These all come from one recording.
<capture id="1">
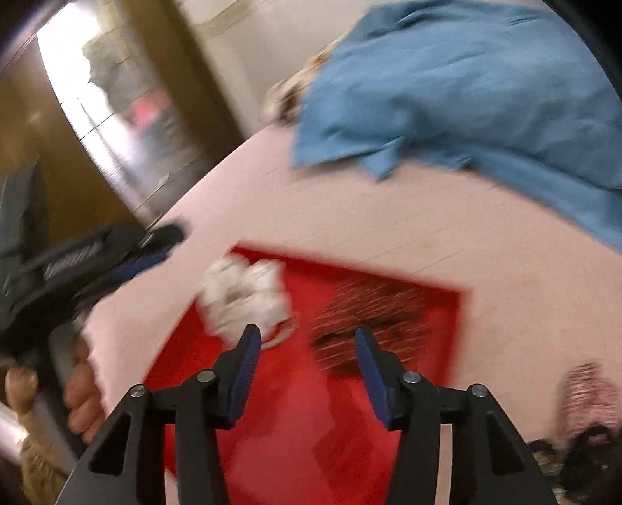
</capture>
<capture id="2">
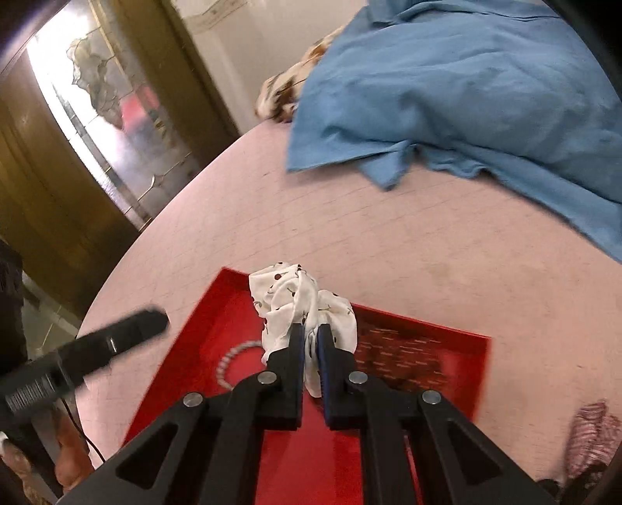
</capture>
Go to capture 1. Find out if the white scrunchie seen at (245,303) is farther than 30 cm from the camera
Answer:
No
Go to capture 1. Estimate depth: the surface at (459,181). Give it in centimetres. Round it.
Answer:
Close to 27 cm.
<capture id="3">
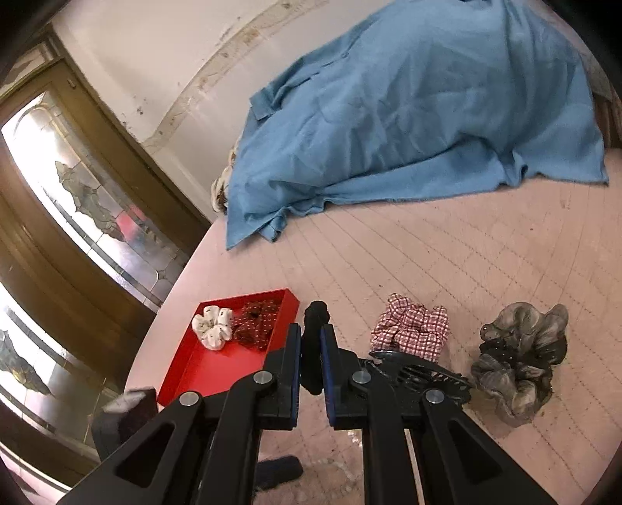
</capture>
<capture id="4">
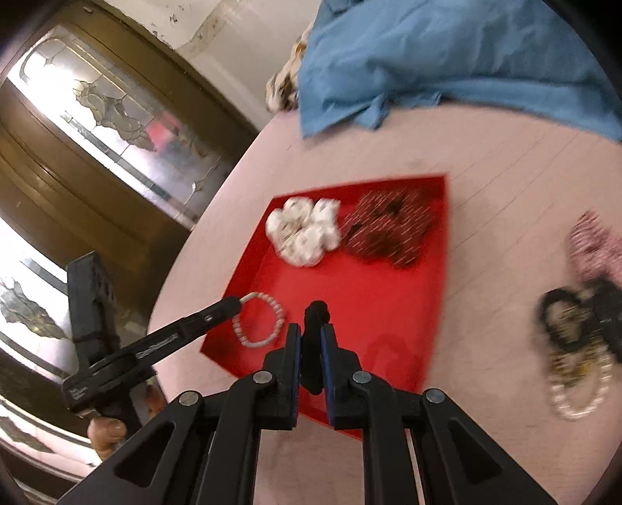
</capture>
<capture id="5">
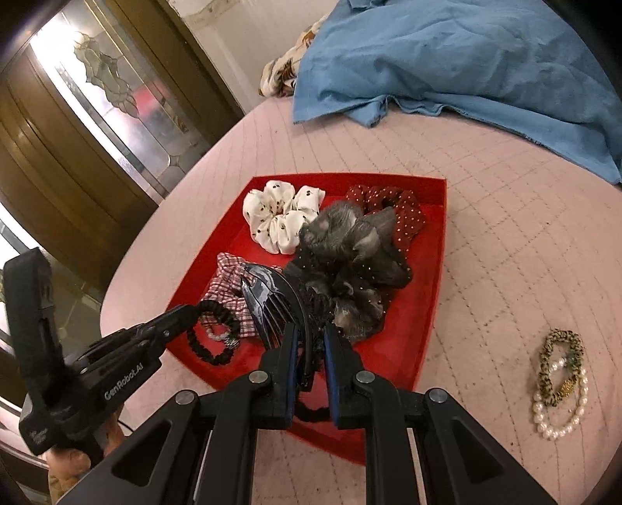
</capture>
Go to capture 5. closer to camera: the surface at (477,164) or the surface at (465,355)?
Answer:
That would be the surface at (465,355).
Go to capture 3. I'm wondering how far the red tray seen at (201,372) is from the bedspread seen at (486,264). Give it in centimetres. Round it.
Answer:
Best guess: 47 cm.
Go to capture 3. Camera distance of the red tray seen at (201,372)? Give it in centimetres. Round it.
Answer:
37 cm from the camera.
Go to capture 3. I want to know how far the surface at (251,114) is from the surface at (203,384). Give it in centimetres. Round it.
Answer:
It's about 80 cm.
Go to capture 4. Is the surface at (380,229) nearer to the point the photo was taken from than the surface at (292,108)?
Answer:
Yes
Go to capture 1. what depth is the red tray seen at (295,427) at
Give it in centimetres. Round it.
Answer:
Roughly 15 cm from the viewpoint.
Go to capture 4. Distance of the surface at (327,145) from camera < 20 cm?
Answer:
No
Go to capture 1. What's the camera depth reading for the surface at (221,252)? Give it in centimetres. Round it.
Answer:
About 32 cm.
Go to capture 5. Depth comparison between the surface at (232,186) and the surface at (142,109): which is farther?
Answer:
The surface at (142,109).
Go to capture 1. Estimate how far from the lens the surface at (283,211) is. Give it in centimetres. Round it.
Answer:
Roughly 33 cm.
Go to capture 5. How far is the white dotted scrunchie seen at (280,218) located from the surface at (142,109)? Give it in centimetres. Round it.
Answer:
~89 cm
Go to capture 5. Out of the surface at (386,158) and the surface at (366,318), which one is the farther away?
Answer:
Probably the surface at (386,158).
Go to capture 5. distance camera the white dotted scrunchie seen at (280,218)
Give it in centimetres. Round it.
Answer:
Maybe 23 cm.
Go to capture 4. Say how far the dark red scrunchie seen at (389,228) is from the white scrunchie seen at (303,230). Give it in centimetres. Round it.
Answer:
Around 10 cm, point to point.
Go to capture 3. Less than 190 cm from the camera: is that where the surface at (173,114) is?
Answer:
Yes
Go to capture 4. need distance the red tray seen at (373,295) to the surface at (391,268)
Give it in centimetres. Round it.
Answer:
~3 cm
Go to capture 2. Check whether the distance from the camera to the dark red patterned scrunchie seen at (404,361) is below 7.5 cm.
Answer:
No
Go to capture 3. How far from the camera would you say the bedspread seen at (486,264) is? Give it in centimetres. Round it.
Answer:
23 cm or so.
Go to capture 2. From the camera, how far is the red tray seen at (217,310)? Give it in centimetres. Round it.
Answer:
About 22 cm.
